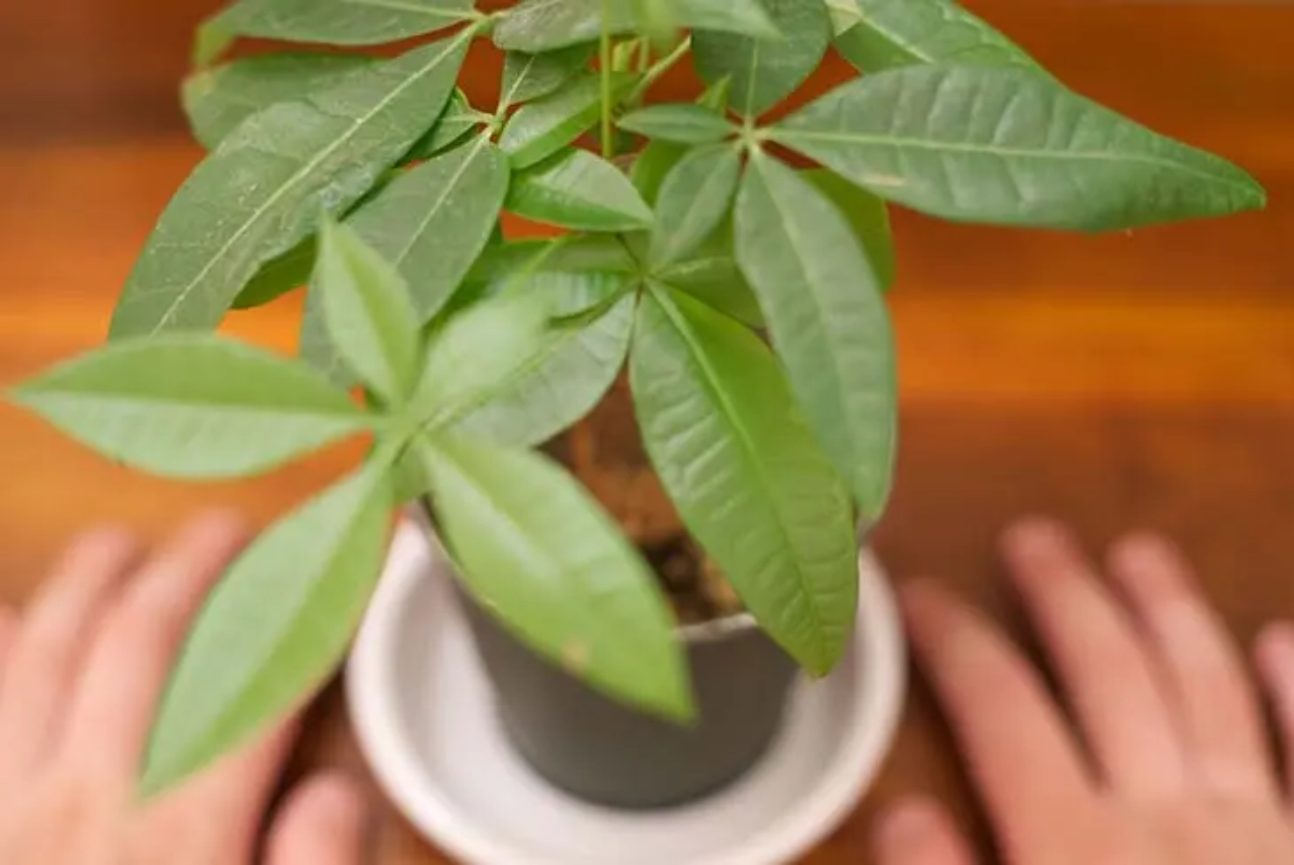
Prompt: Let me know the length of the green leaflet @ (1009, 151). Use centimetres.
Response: 9.8

